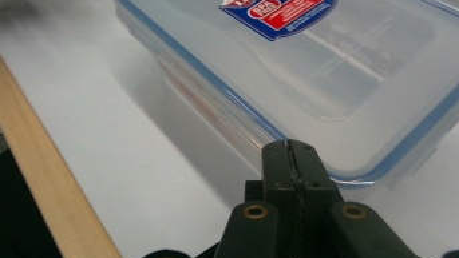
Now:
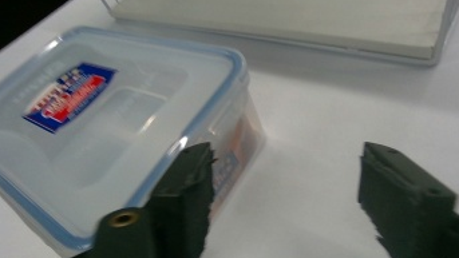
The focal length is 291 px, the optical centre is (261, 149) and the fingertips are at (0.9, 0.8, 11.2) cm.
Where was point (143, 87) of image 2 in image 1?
[382, 25]
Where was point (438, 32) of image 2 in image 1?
out of view
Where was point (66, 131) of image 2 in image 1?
[287, 43]
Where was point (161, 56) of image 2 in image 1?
out of view
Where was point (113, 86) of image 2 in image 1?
[337, 11]
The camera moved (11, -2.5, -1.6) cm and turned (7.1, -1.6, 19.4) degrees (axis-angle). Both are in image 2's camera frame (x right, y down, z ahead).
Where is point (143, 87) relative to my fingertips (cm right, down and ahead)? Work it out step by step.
In image 1: (382, 25)
Lens distortion: small
Without the rotation = (382, 25) rotated by (-7.1, 1.6, -19.4) degrees = (345, 32)
Shift in x = 345 - 143 = 202 px
Pixels from centre = 345 - 261 = 84 px
Depth = (focal length · move right - pixels from centre · move ahead) / shift = (291 · 11 - 84 · (-1.6)) / 202 = (3201 - (-134.4)) / 202 = 3335.4 / 202 = 16.5 cm
Right of the camera = (x - centre x) · depth / focal length = (143 - 261) · 16.5 / 291 = -6.7 cm
Down from the camera = (y - centre y) · depth / focal length = (87 - 149) · 16.5 / 291 = -3.5 cm
Offset = (right, down, depth) - fingertips = (-6.7, -3.5, 16.5) - (0.9, 0.8, 11.2) = (-7.6, -4.3, 5.3) cm
Would closing now pinch that exact spot? no
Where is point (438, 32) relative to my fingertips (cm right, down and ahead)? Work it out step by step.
In image 1: out of view, so can't triangulate
Depth by eye ≈ 19.7 cm
Right of the camera = (x - centre x) · depth / focal length = (438 - 261) · 19.7 / 291 = 12.0 cm
Down from the camera = (y - centre y) · depth / focal length = (32 - 149) · 19.7 / 291 = -7.9 cm
Offset = (right, down, depth) - fingertips = (12.0, -7.9, 19.7) - (0.9, 0.8, 11.2) = (11.1, -8.7, 8.5) cm
Would closing now pinch that exact spot? no
